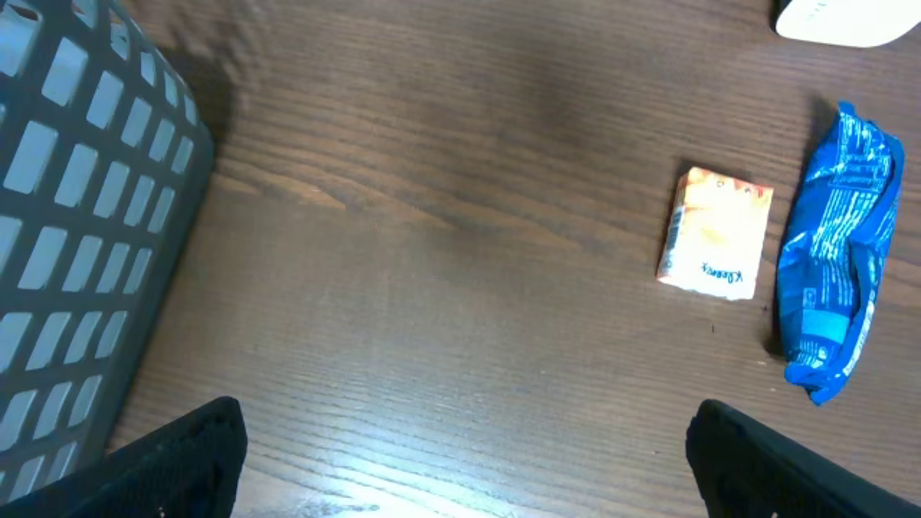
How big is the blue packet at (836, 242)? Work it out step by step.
Actual size ≈ 17.5 cm
Opposite edges: (803, 386), (864, 121)
Size in the image = √((864 - 803)² + (386 - 121)²) = 272 px
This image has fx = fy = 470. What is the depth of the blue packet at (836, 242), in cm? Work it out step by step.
Depth = focal length · actual size / size in the image = 470 · 17.5 / 272 = 30.2 cm
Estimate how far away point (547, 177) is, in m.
0.33
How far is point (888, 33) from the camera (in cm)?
32.6
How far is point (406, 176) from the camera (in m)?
0.33
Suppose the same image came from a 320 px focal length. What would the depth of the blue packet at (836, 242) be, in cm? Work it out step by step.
Depth = focal length · actual size / size in the image = 320 · 17.5 / 272 = 20.6 cm
